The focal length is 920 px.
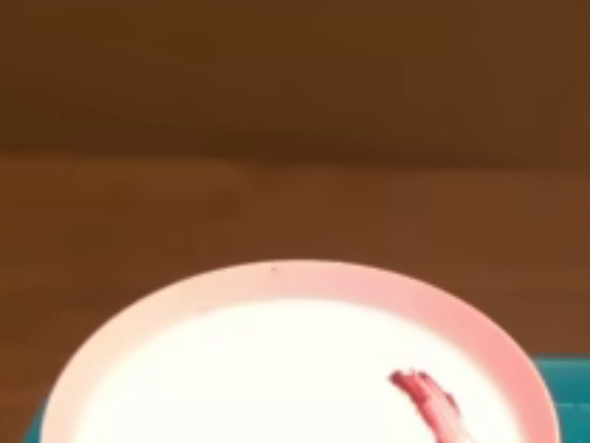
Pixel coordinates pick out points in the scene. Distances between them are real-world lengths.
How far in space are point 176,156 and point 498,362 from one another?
0.335 meters

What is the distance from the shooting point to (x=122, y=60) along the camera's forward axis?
0.614m

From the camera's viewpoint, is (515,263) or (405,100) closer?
(515,263)

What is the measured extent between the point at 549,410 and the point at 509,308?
119 mm

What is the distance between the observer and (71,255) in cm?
50.4

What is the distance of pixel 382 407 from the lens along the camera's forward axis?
0.360 metres

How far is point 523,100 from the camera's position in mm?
597

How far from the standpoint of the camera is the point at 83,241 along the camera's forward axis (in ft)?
1.697

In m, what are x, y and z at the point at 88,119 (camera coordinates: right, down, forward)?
(-0.136, -0.067, 0.638)

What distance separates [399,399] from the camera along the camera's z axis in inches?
14.28

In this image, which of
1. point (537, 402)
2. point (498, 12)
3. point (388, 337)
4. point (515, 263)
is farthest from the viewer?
point (498, 12)

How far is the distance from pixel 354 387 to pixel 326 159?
0.278 m

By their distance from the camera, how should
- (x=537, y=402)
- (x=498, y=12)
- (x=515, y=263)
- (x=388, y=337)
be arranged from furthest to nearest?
(x=498, y=12)
(x=515, y=263)
(x=388, y=337)
(x=537, y=402)

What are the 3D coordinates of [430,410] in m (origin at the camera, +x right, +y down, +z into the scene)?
(0.054, 0.075, 0.355)

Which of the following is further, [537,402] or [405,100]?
[405,100]

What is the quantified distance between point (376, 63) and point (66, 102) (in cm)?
20.9

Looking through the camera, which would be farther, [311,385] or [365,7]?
[365,7]

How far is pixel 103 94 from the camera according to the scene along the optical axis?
62.8 centimetres

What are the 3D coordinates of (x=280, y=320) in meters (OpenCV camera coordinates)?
(-0.005, 0.043, 0.396)

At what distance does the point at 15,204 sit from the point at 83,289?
0.368 ft

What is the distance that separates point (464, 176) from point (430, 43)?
3.43 inches

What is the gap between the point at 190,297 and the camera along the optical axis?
39.1cm

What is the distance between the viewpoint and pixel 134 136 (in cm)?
64.0
